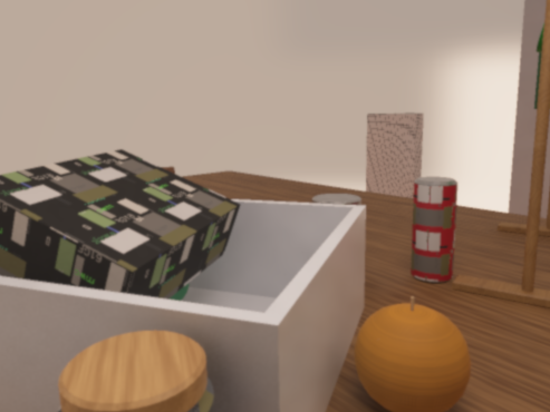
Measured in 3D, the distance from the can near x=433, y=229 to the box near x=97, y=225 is 0.405 metres.
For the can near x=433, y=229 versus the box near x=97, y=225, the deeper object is the can.
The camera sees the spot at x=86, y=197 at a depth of 0.393 metres.
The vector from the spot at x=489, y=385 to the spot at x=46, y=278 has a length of 0.364 metres.
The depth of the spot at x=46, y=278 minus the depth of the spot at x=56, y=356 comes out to 0.063 metres.
